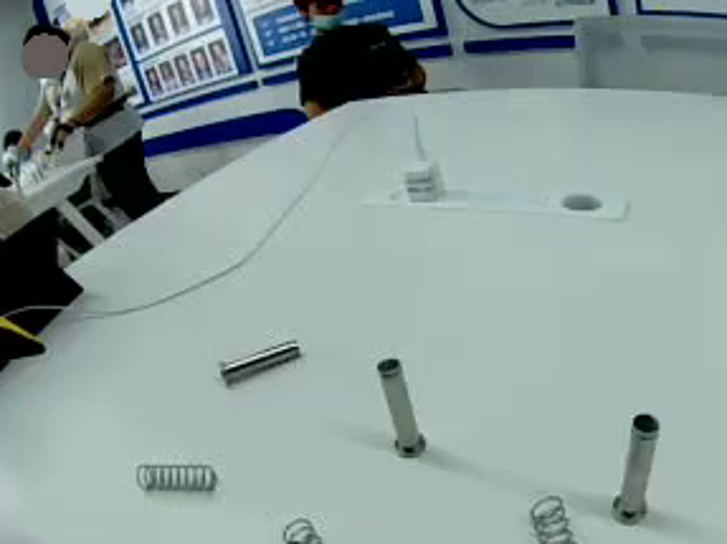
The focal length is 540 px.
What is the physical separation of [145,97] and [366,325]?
379.7 centimetres

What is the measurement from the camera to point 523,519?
0.710ft

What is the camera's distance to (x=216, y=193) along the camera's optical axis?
0.839 metres

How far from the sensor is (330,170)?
772mm

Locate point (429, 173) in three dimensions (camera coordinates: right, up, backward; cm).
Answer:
(6.9, 10.5, -55.3)

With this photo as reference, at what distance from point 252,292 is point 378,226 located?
0.149 meters

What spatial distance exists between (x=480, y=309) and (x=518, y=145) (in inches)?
15.52

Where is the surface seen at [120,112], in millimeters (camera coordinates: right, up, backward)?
(-1172, 815, -2347)

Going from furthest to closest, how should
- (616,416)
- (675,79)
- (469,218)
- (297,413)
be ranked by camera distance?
(675,79)
(469,218)
(297,413)
(616,416)

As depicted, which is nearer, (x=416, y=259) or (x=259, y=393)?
(x=259, y=393)

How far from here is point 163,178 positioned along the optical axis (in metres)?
3.952

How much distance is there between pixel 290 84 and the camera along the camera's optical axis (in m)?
2.845

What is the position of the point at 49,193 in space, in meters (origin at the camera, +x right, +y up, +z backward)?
(-1.249, 0.355, -1.868)

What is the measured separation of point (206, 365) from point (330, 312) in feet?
0.349

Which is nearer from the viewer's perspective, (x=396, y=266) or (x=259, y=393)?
(x=259, y=393)

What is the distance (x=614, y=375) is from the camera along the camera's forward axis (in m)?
0.282

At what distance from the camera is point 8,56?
3.750 m

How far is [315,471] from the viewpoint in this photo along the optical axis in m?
0.274

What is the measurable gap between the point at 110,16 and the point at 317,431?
408.0cm

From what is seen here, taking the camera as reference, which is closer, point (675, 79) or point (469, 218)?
point (469, 218)

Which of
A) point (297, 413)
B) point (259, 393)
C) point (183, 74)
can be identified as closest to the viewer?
point (297, 413)

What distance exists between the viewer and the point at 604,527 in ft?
0.655

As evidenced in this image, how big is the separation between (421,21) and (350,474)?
235.4cm
